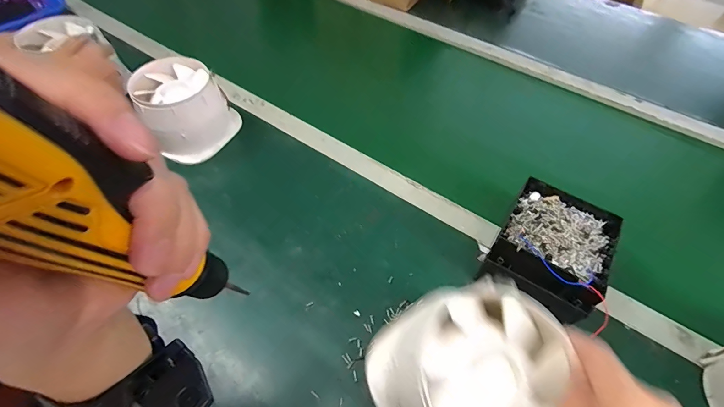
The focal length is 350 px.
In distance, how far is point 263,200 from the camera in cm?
51.6

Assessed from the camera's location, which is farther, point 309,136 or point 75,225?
point 309,136

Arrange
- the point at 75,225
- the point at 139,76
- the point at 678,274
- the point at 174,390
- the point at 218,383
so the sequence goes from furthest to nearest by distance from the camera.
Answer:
the point at 678,274
the point at 139,76
the point at 218,383
the point at 174,390
the point at 75,225

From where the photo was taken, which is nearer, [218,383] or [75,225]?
[75,225]

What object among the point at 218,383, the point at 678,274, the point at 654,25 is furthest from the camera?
the point at 678,274

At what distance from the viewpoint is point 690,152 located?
871mm

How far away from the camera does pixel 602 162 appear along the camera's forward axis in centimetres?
97.5

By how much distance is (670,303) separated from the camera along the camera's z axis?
0.943 m

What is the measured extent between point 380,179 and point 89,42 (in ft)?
1.705

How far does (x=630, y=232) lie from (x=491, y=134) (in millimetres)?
479

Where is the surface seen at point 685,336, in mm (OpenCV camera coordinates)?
(388, 159, 417)

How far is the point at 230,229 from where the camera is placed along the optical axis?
1.585ft

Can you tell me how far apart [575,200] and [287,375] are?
0.411m

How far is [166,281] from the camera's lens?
0.465 ft

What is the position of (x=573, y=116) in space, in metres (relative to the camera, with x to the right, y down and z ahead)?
(0.561, -0.231, 0.923)

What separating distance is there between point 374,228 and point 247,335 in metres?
0.206

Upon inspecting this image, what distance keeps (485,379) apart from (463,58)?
837 millimetres

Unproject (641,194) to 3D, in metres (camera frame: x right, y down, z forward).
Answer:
(0.763, -0.026, 0.952)

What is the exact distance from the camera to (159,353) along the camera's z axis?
0.217m

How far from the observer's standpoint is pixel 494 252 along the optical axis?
1.323 feet

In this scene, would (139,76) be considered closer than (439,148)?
Yes

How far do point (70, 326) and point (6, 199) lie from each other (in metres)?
0.085

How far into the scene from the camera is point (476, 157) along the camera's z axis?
1037mm
